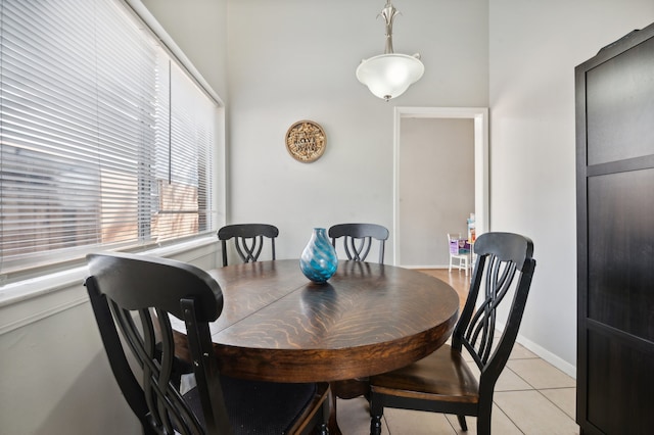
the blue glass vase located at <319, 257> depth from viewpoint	1.76 metres
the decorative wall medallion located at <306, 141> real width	0.40 metres
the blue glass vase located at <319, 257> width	0.19 metres
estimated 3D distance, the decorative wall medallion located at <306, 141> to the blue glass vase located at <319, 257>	1.89 metres
